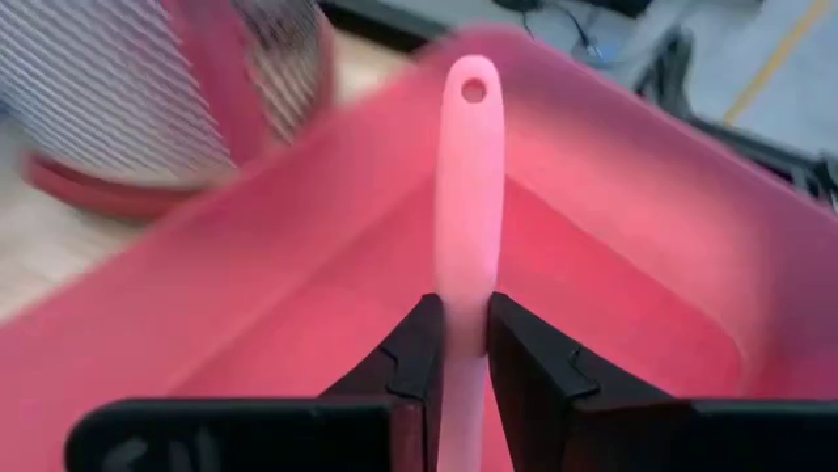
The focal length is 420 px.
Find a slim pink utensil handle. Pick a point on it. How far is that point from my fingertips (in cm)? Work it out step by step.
Where the fingertips would meet: pixel (461, 311), depth ≈ 10.9 cm
Slim pink utensil handle: pixel (469, 164), depth ≈ 9.6 cm
Forward = object depth - fingertip depth = 9.6 - 10.9 = -1.3 cm
Right of the fingertips ≈ 0.1 cm
Down from the fingertips ≈ -3.5 cm
Total distance = √(forward² + right² + down²) = √((-1.3)² + 0.1² + (-3.5)²) = 3.7 cm
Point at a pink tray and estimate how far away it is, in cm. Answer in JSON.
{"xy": [671, 256], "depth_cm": 20.7}
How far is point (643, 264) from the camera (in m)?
0.21
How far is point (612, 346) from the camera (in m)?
0.19
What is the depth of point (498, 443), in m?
0.16
